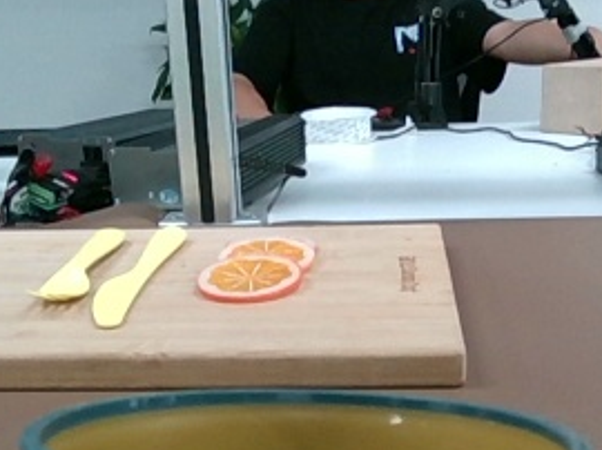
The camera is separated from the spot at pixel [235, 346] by thirty-nine centimetres.
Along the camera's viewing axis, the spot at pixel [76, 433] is thirteen centimetres out.
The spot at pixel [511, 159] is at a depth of one hundred one centimetres.
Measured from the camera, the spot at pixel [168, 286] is forty-eight centimetres away.
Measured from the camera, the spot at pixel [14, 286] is fifty centimetres away.
